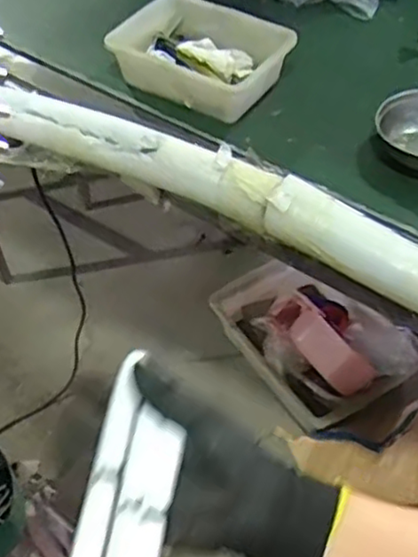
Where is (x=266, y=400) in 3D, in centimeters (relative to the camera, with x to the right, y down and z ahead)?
(15.5, 32.9, 178.7)

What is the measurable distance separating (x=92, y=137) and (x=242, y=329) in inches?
35.19

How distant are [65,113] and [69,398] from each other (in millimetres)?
955

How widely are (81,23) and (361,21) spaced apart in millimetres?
488

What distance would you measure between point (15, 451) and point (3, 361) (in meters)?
0.301

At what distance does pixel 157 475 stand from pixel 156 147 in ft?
2.028

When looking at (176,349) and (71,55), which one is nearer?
(71,55)

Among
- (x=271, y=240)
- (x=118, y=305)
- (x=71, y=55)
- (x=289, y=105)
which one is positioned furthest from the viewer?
(x=118, y=305)

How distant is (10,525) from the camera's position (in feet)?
2.024

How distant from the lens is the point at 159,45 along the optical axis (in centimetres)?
104.5

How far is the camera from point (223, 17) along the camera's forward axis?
1.031 meters

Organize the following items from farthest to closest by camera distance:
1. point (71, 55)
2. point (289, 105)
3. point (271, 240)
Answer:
point (71, 55), point (289, 105), point (271, 240)

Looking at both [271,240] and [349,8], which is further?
[349,8]

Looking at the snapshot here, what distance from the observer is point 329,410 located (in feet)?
5.346

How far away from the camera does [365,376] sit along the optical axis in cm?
157.3

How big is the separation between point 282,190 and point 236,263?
3.844 ft

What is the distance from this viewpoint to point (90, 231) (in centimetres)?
212.8

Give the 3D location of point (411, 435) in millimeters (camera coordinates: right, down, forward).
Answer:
(403, 312, 1316)

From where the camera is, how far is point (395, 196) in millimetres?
902

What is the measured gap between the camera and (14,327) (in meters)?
1.865

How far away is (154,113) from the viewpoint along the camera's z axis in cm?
100.9

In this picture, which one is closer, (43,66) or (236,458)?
(236,458)

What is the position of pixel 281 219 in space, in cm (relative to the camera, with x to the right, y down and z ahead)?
(9.3, -7.4, 86.3)
